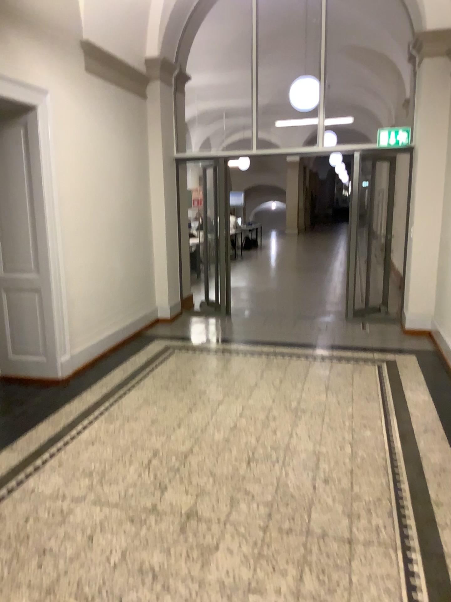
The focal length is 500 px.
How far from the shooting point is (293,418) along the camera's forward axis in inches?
138

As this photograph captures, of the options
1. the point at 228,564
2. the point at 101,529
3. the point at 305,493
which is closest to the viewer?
the point at 228,564

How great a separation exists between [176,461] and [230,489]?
0.44 metres

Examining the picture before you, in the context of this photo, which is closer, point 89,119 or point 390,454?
point 390,454

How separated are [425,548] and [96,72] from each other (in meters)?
4.79

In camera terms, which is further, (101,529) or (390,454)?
(390,454)

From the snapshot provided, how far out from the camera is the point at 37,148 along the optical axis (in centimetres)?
409

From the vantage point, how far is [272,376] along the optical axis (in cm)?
431

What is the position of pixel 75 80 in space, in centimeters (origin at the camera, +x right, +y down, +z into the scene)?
(-136, -195, 454)

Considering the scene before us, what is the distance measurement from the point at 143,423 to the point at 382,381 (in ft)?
6.64

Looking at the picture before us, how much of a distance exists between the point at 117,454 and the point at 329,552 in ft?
4.67

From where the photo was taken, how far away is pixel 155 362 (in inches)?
186

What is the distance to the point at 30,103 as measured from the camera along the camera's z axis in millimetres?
3965

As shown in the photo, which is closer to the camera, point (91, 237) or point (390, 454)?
point (390, 454)

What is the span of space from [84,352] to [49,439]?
5.21 feet

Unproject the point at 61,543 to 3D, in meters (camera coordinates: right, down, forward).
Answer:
(-0.75, 1.14, 2.28)

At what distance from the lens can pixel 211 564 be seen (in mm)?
2143

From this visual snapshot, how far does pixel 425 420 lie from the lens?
11.3ft

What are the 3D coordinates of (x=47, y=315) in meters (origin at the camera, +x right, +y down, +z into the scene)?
(-1.54, 0.18, 4.31)

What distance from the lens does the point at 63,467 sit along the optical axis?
114 inches

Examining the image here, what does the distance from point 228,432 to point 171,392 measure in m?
0.81

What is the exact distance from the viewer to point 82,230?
4762 mm

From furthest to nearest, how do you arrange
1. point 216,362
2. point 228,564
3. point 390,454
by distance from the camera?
1. point 216,362
2. point 390,454
3. point 228,564
